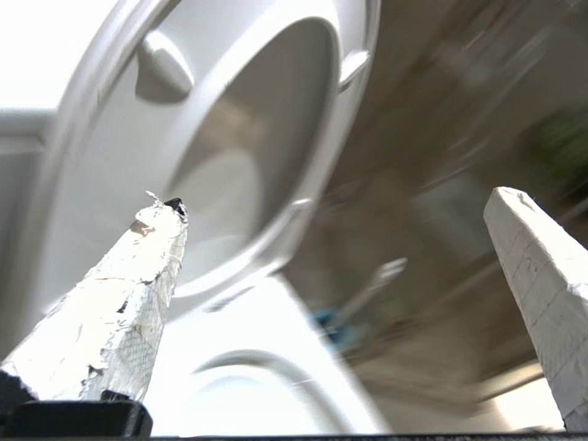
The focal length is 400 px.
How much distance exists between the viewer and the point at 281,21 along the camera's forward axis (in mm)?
274

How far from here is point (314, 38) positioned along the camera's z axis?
0.338 metres

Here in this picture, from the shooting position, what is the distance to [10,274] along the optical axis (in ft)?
0.861

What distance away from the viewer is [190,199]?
1.329 ft

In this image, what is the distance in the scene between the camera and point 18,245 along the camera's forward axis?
0.824 feet

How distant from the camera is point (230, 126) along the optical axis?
37.5 centimetres
